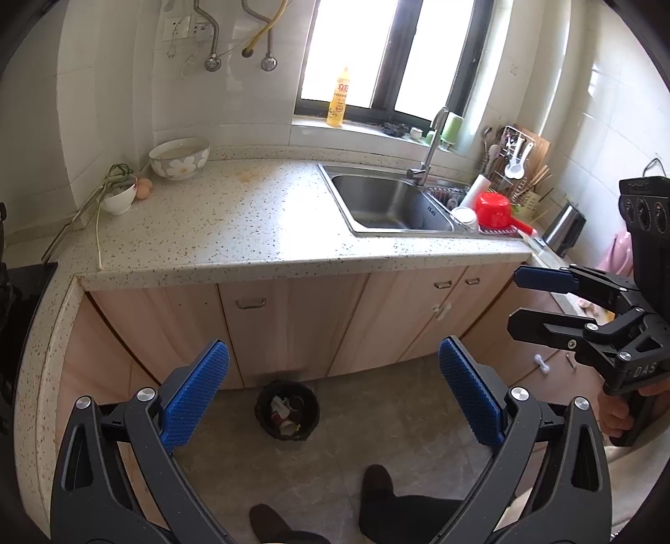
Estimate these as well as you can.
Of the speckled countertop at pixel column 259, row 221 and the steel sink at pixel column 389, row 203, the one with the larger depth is the steel sink.
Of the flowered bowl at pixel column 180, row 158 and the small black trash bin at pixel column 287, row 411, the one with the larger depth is the small black trash bin.
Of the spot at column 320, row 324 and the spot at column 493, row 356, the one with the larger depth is the spot at column 493, row 356.
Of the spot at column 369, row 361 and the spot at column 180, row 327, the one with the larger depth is the spot at column 369, row 361.
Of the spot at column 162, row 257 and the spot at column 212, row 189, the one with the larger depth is the spot at column 212, row 189.
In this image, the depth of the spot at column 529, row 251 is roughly 29.4 inches.
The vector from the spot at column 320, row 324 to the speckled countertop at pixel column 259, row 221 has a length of 12.6 inches.
